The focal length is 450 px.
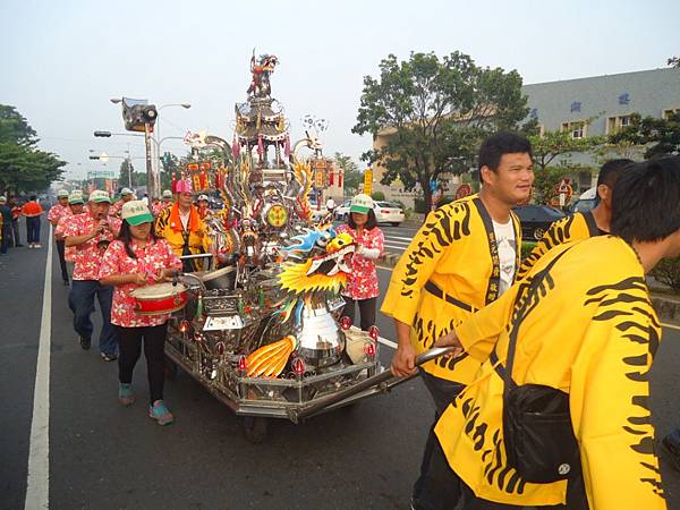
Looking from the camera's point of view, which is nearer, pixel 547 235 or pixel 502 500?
pixel 502 500

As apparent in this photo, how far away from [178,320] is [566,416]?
147 inches

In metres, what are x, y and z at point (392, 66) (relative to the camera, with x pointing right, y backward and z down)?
(2.77, -23.91, -9.92)

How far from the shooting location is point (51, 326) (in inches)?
251

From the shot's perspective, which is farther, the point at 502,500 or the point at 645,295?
the point at 502,500

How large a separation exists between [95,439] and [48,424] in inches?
20.8

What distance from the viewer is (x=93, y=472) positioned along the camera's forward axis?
9.85 feet

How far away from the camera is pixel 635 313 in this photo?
1159 mm

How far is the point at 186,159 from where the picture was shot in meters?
5.39

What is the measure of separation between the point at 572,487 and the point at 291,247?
246cm

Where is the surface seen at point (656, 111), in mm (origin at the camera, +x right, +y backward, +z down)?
(16625, -23859, -7525)

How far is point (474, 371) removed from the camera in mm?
2076

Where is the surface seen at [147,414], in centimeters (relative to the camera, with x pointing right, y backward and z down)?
(-161, -380, 133)

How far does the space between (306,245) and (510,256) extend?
1632 mm

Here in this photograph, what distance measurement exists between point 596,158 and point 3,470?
24269 mm

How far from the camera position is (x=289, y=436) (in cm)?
342

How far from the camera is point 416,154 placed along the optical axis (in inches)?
973

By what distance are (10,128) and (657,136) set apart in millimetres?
50405

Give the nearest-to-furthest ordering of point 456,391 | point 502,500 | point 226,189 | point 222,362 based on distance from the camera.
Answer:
point 502,500
point 456,391
point 222,362
point 226,189

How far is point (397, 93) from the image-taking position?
78.8ft

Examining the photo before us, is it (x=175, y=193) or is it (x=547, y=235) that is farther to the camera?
(x=175, y=193)

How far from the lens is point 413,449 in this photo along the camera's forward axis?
3.24 m

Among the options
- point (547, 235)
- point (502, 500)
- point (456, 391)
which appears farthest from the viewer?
point (547, 235)
